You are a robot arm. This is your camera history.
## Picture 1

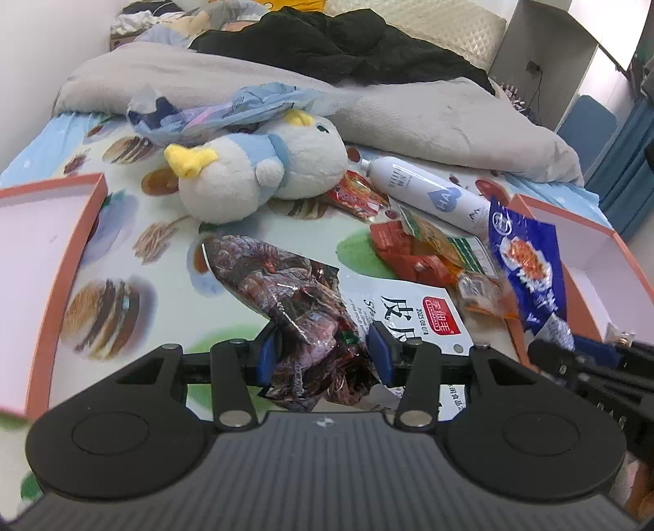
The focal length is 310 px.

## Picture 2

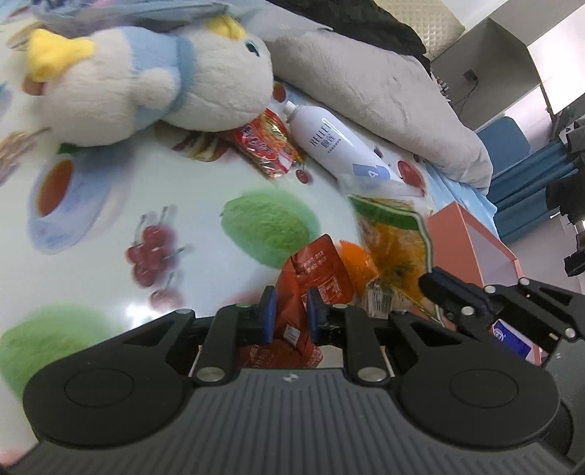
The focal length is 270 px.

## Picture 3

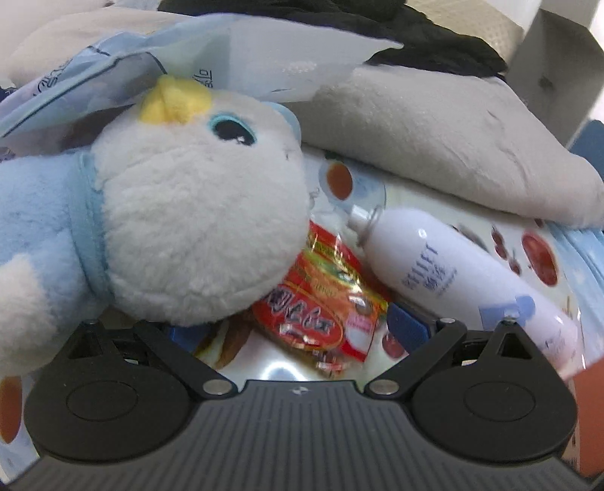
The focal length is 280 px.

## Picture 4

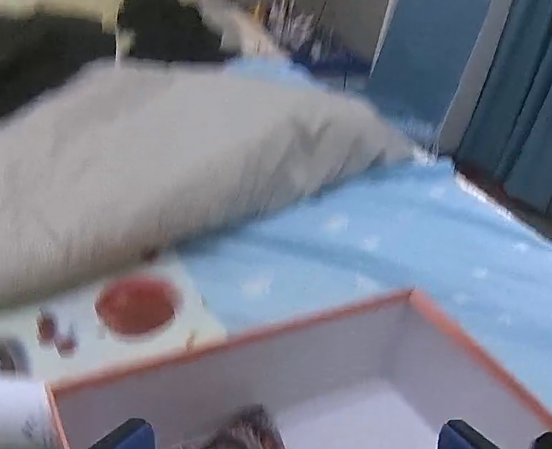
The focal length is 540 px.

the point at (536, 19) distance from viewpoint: 207.7 centimetres
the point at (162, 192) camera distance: 61.4 centimetres
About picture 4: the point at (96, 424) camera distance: 35.9 centimetres
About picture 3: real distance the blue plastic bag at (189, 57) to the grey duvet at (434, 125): 22.0 centimetres
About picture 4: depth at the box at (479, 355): 42.7 centimetres
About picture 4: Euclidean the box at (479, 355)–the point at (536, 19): 218.0 centimetres
